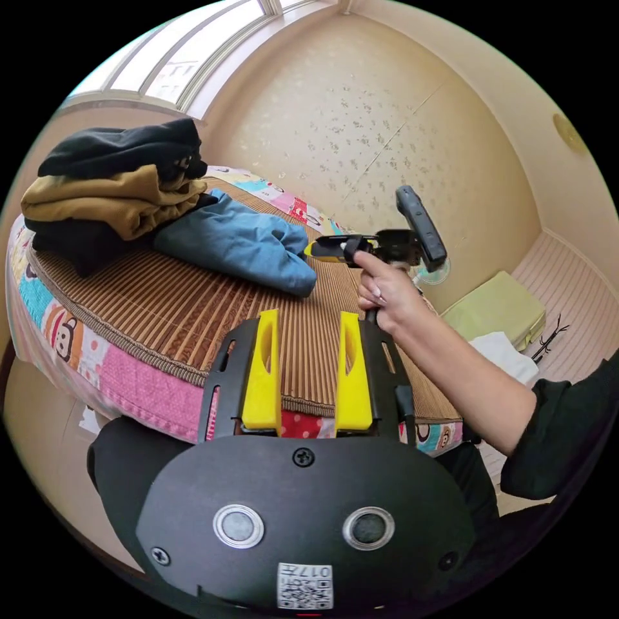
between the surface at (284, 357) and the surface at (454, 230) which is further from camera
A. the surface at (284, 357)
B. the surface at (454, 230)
B
